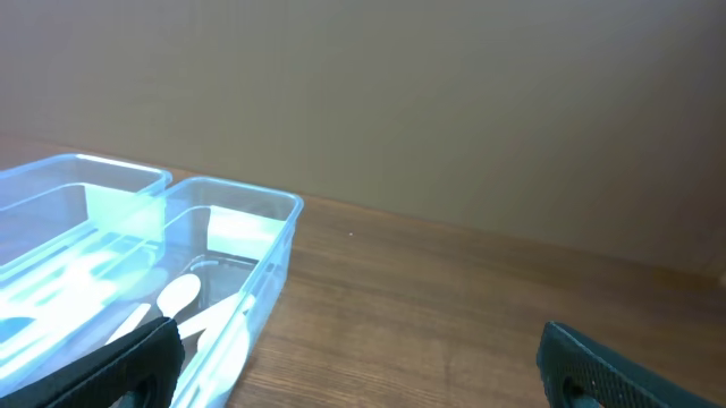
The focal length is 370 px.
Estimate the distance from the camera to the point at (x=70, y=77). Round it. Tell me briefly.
Close to 24 inches.

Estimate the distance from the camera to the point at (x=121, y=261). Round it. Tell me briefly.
Close to 16 inches.

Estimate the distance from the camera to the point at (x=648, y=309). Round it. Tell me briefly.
Close to 19 inches.

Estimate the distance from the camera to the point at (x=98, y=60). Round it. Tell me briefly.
Close to 24 inches.

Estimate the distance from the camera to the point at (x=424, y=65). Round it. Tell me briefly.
Close to 21 inches.

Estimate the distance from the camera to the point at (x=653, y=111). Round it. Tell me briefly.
Close to 21 inches.

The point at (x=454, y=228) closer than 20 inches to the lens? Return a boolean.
False

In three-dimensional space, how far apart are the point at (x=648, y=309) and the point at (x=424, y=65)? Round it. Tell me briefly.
Estimated: 18 inches.

